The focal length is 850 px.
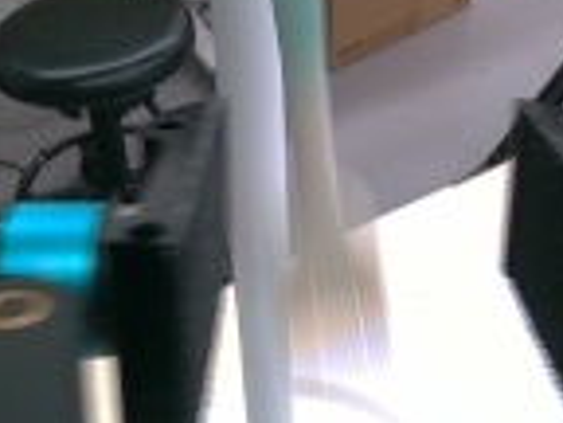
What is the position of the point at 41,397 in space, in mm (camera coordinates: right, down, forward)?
(-17, 13, 61)

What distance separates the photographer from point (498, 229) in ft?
2.01

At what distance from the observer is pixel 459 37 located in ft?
6.97

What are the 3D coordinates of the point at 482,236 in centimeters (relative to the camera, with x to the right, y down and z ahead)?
(14.3, 1.7, 60.8)

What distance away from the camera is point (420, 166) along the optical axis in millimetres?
1717

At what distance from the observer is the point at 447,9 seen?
7.112 feet

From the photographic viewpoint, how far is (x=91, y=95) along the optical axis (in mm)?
1194

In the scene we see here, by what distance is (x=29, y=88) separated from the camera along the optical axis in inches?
46.98

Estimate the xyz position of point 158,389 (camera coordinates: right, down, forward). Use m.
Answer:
(-0.012, 0.017, 0.085)

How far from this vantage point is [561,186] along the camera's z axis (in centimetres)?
9.5

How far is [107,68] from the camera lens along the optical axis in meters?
1.19

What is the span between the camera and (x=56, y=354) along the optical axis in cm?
6.5
